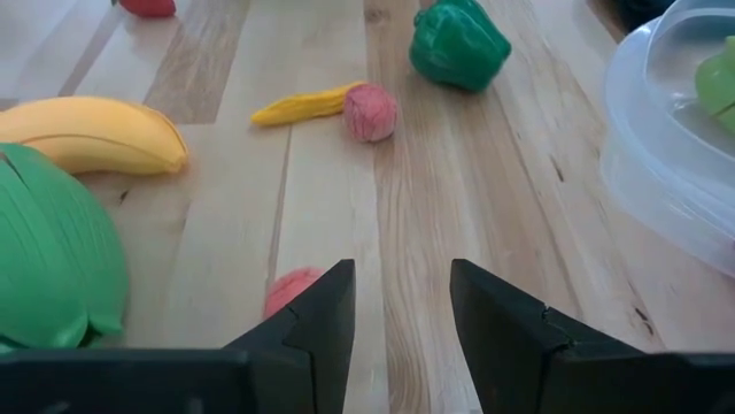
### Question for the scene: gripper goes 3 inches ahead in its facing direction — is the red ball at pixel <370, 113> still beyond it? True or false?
true

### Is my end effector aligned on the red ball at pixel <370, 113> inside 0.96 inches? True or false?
false

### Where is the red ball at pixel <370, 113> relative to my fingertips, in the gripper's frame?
left: 0.4 inches, up: 1.4 inches, forward: 3.7 inches

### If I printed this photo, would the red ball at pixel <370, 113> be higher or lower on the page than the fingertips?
higher

